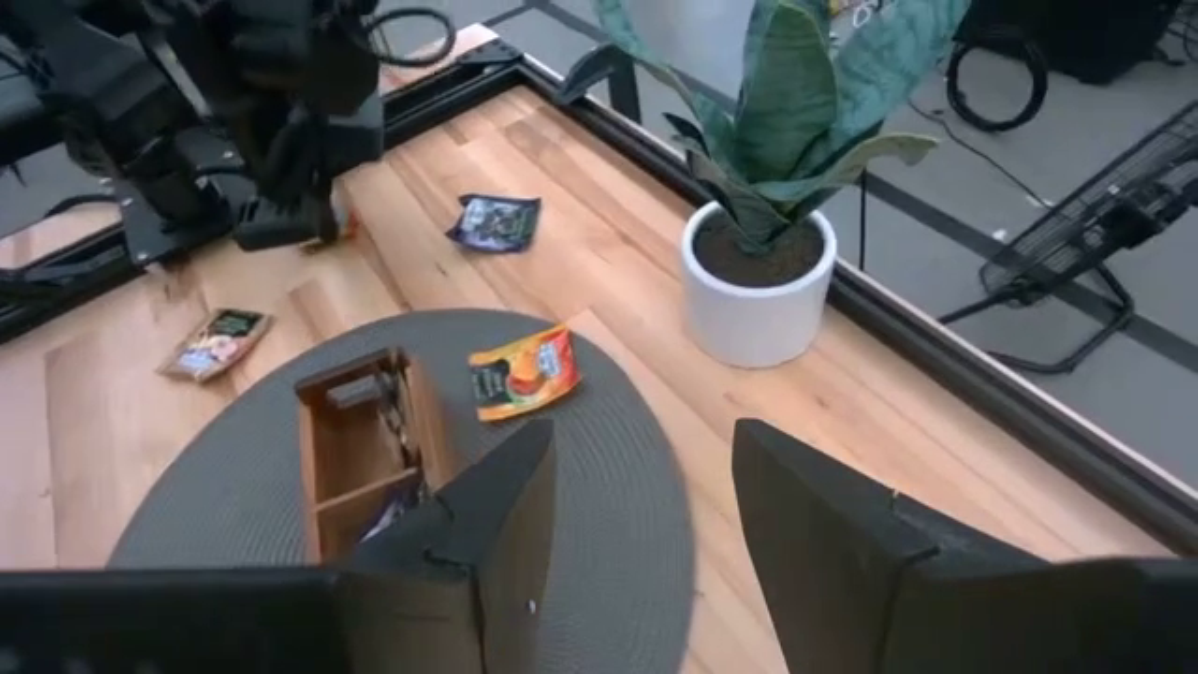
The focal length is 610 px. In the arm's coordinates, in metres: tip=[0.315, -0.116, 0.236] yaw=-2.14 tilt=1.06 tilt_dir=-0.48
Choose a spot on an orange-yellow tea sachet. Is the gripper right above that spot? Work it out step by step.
Orange-yellow tea sachet: pixel (526, 373)
Spot straight below the gripper: below the image
Offset right in the image ≈ -0.096 m
Offset up in the image ≈ 0.201 m
Image right, in the arm's axes = (cos(yaw), sin(yaw)) = (cos(-2.14), sin(-2.14)) = (-0.539, -0.842)
Image up, in the arm's axes = (-sin(yaw), cos(yaw)) = (0.842, -0.539)
Move = offset right · image right + offset up · image up = -0.096 · (-0.539, -0.842) + 0.201 · (0.842, -0.539) = (0.221, -0.028) m
Goal = tip + move = (0.315, -0.116) + (0.221, -0.028) = (0.536, -0.144) m
Distance to move = √(0.221² + (-0.028)²) = 0.223 m
Lined up (within 0.02 m)? 0.223 ≥ 0.02, so no
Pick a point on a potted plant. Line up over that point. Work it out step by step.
Potted plant: pixel (775, 152)
Spot straight below the gripper: below the image
Offset right in the image ≈ 0.069 m
Offset up in the image ≈ 0.217 m
Image right, in the arm's axes = (cos(yaw), sin(yaw)) = (cos(-2.14), sin(-2.14)) = (-0.539, -0.842)
Image up, in the arm's axes = (-sin(yaw), cos(yaw)) = (0.842, -0.539)
Move = offset right · image right + offset up · image up = 0.069 · (-0.539, -0.842) + 0.217 · (0.842, -0.539) = (0.146, -0.175) m
Goal = tip + move = (0.315, -0.116) + (0.146, -0.175) = (0.461, -0.291) m
Distance to move = √(0.146² + (-0.175)²) = 0.228 m
Lined up already (within 0.02 m)? 0.228 ≥ 0.02, so no
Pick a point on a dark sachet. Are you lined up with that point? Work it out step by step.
Dark sachet: pixel (496, 223)
Spot straight below the gripper: below the image
Offset right in the image ≈ -0.134 m
Offset up in the image ≈ 0.365 m
Image right, in the arm's axes = (cos(yaw), sin(yaw)) = (cos(-2.14), sin(-2.14)) = (-0.539, -0.842)
Image up, in the arm's axes = (-sin(yaw), cos(yaw)) = (0.842, -0.539)
Move = offset right · image right + offset up · image up = -0.134 · (-0.539, -0.842) + 0.365 · (0.842, -0.539) = (0.380, -0.084) m
Goal = tip + move = (0.315, -0.116) + (0.380, -0.084) = (0.695, -0.200) m
Distance to move = √(0.380² + (-0.084)²) = 0.389 m
Lined up (within 0.02 m)? 0.389 ≥ 0.02, so no
